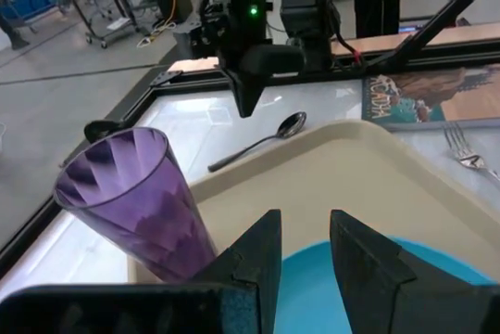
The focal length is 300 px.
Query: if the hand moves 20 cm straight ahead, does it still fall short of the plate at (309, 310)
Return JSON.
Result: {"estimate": false}
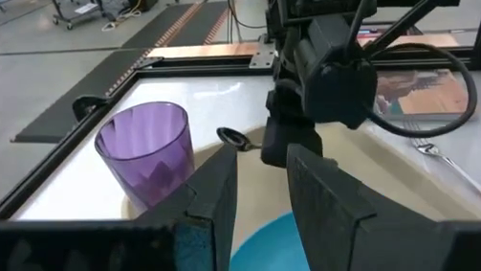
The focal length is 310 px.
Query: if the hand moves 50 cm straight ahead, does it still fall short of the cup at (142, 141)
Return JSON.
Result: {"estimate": false}
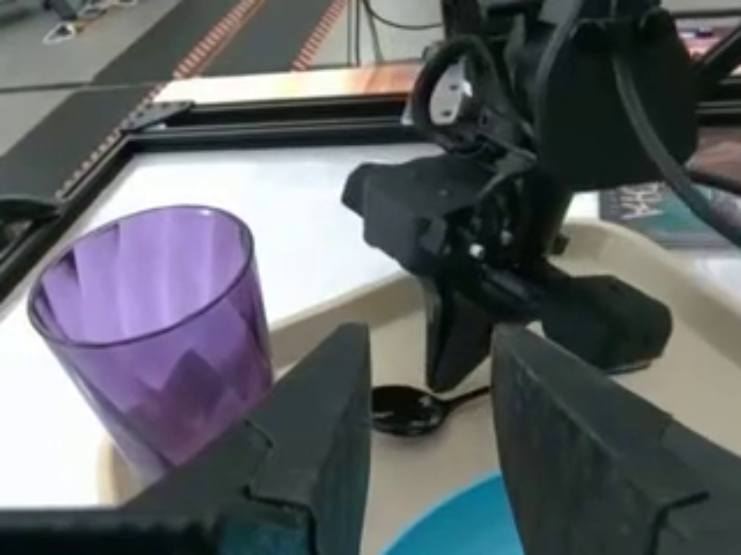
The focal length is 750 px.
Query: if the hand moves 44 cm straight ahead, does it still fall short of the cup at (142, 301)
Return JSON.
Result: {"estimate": false}
